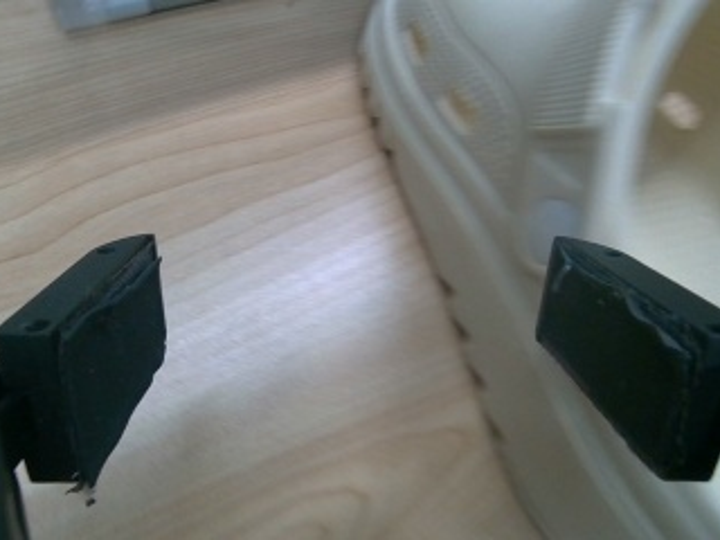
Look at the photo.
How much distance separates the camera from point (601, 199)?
11.0 cm.

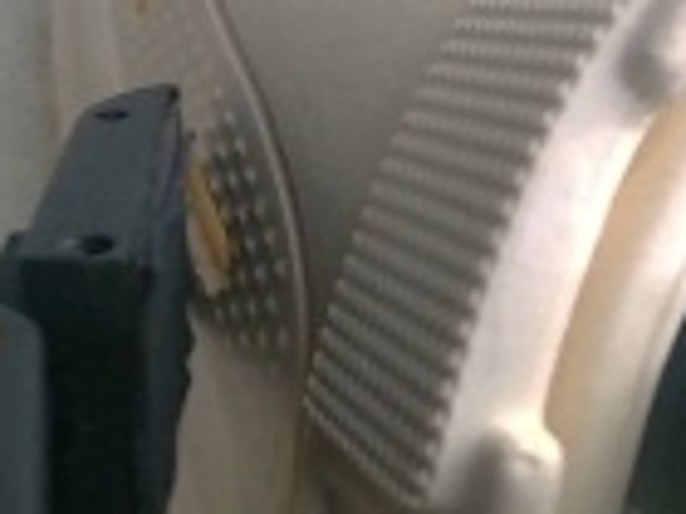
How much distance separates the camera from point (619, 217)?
7.4 cm.

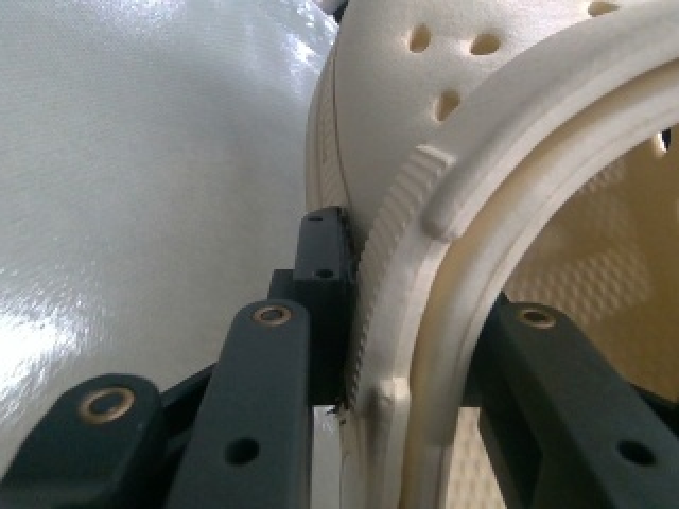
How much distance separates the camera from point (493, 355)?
7.4 cm.

